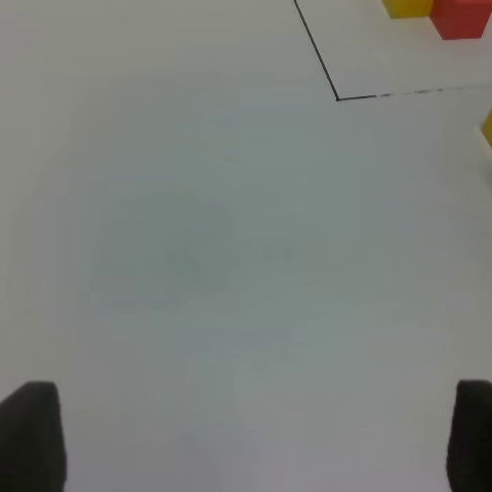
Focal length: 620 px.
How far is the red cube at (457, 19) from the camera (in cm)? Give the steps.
Physical size ≈ 5.2 cm
Opposite edges: (432, 19), (488, 19)
Apparent size = 488 − 432 = 56 px
Distance = focal length × physical size / apparent size = 620 × 5.2 / 56 = 57.6 cm
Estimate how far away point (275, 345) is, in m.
0.398
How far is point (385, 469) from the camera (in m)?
0.353
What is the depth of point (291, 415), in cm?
37.0
